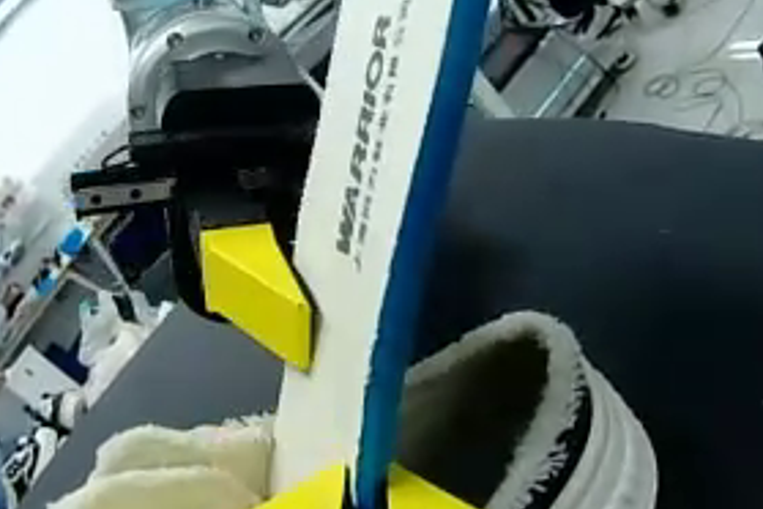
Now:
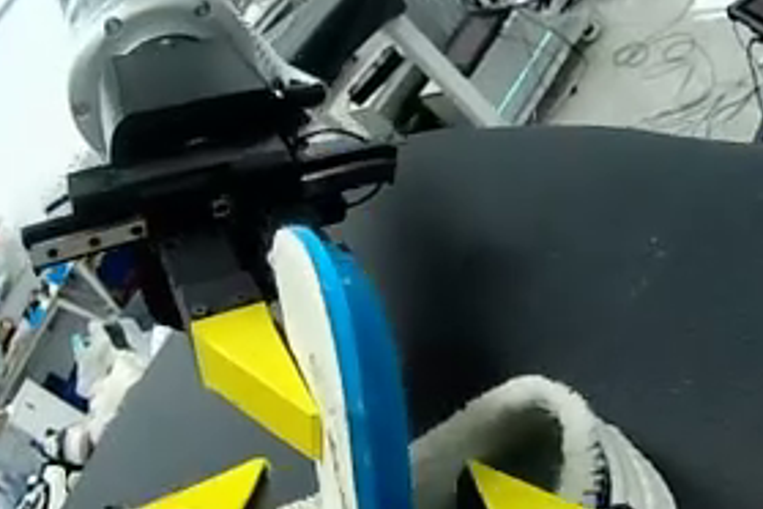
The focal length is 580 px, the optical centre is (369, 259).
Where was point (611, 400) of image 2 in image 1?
[602, 352]
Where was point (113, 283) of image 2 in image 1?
[126, 262]
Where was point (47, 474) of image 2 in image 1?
[38, 435]
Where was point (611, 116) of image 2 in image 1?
hidden
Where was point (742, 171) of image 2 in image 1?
[749, 163]
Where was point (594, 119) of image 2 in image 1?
hidden
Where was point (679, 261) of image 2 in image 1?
[681, 237]
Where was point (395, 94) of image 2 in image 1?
hidden
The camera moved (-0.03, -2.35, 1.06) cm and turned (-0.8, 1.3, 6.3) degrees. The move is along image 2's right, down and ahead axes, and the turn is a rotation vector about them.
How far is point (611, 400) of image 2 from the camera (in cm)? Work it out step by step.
In image 1: (602, 352)
Lens distortion: too large to triangulate
Depth ≈ 17.2 cm
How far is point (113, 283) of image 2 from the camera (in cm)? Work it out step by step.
In image 1: (126, 262)
Lens distortion: too large to triangulate
Depth ≈ 402.0 cm
